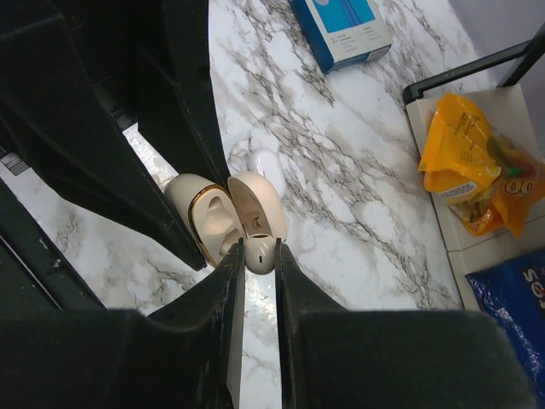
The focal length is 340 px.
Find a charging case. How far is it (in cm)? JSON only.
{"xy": [218, 217], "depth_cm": 15.0}
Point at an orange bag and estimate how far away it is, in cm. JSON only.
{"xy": [487, 178], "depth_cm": 40.5}
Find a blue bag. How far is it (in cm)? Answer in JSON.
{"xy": [509, 289], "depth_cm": 46.9}
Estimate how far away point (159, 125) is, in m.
0.154
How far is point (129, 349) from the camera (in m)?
0.037
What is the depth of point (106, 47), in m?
0.116
